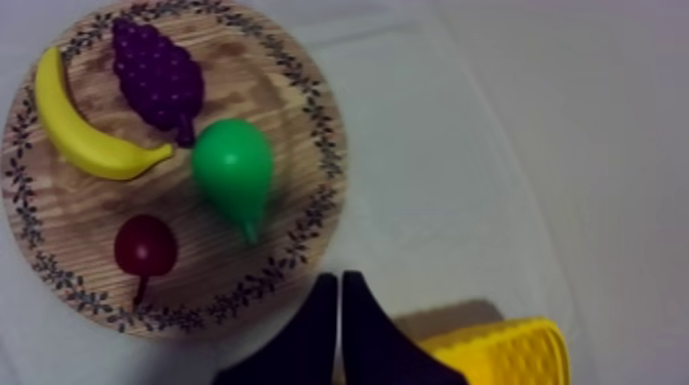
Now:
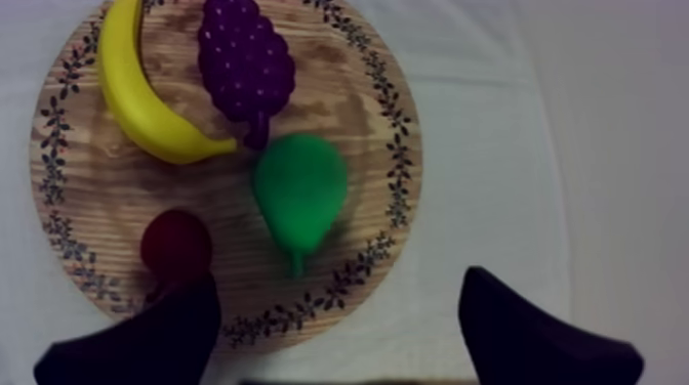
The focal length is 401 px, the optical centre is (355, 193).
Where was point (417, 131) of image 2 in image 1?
[328, 89]
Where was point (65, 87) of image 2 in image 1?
[19, 147]
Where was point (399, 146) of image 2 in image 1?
[315, 107]
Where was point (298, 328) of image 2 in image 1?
[272, 290]
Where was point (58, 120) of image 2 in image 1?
[22, 176]
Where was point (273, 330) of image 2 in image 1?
[250, 298]
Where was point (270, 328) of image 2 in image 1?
[246, 297]
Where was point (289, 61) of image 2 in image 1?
[194, 65]
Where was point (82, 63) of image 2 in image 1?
[28, 123]
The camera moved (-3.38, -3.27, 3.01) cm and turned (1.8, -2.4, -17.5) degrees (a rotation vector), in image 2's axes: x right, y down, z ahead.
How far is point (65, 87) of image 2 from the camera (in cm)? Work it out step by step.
Match in image 1: (19, 147)
Lens distortion: too large to triangulate
Depth by eye ≈ 21.9 cm
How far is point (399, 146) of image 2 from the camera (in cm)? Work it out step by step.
Match in image 1: (315, 107)
Lens distortion: small
Corrected for the turn = (315, 107) rotated by (-1.8, 2.4, 17.5) degrees = (357, 115)
Shift in x = 357 - 399 = -42 px
Pixels from centre = 357 - 355 = 2 px
Depth = (focal length × move right - pixels from centre × move ahead) / shift = (401 × (-3.38) - 2 × 3.01) / (-42) = (-1355.38 - 6.02) / (-42) = -1361.4 / (-42) = 32.4 cm
